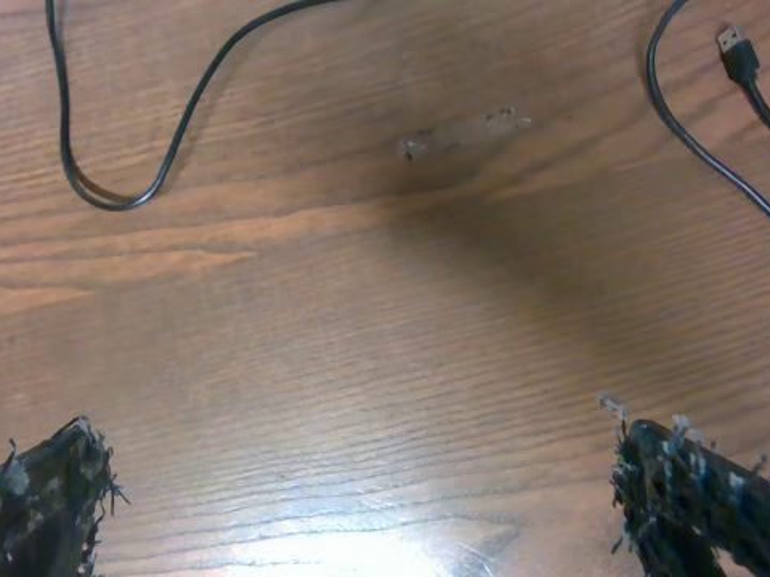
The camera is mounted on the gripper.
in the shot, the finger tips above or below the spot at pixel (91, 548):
above
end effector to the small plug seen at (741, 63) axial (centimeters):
25.4
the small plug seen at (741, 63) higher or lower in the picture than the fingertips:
higher
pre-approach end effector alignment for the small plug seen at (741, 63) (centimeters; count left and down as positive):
[-22.6, -6.5]
